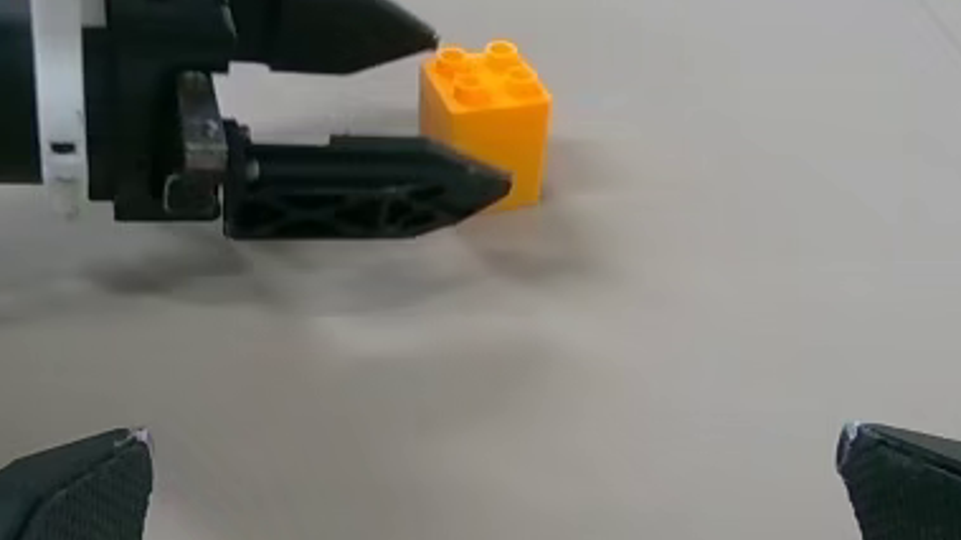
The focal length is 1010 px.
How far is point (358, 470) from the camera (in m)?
0.229
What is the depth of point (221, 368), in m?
0.252
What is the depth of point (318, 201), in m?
0.237
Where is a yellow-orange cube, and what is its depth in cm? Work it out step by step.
Position in the image: (485, 102)
Edge pixels: (421, 119), (550, 129)
Apparent span = sqrt((550 - 421)**2 + (129 - 119)**2) = 129 px
Physical span ~ 3.7 cm
Distance = focal length * physical span / apparent span = 1010 * 3.7 / 129 = 29.0 cm
